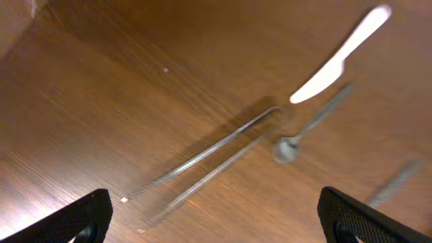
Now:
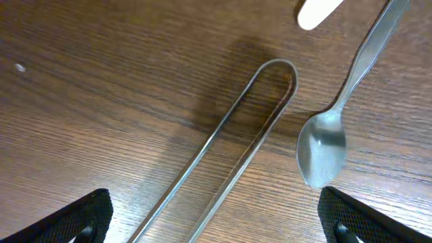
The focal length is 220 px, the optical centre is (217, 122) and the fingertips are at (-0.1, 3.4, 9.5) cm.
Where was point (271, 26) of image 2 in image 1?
[280, 96]
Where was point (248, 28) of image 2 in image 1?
[271, 93]
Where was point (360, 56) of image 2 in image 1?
[311, 121]
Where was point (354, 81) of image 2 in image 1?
[307, 129]
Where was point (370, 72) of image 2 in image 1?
[314, 128]
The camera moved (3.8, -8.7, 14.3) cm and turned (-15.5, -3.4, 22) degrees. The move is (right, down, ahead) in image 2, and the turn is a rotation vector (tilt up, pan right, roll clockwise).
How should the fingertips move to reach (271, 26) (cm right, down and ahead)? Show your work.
Same point in image 1: (280, 96)
Lens distortion: small, but there's too little parallax to triangulate reliably
Depth by eye: about 12.1 cm
Right of the camera = (x - centre x) * depth / focal length = (271 - 217) * 12.1 / 220 = 3.0 cm
Down from the camera = (y - centre y) * depth / focal length = (26 - 122) * 12.1 / 220 = -5.3 cm
Offset = (right, down, depth) - fingertips = (3.0, -5.3, 12.1) - (-0.1, 3.4, 9.5) = (3.1, -8.7, 2.6) cm
Between the fingers? no
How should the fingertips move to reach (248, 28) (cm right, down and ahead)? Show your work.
Same point in image 1: (271, 93)
Lens distortion: small
Without the rotation = (271, 93) rotated by (15.5, 3.4, -22) degrees = (262, 6)
Shift in y = 6 - 28 = -22 px
Pixels from centre = 6 - 122 = -116 px
Depth = (focal length * move down - pixels from centre * move ahead) / shift = (220 * (-8.7) - (-116) * 14.3) / (-22) = (-1914 - (-1658.8)) / (-22) = -255.2 / (-22) = 11.6 cm
Right of the camera = (x - centre x) * depth / focal length = (248 - 217) * 11.6 / 220 = 1.6 cm
Down from the camera = (y - centre y) * depth / focal length = (28 - 122) * 11.6 / 220 = -5.0 cm
Offset = (right, down, depth) - fingertips = (1.6, -5.0, 11.6) - (-0.1, 3.4, 9.5) = (1.7, -8.4, 2.1) cm
Between the fingers? no
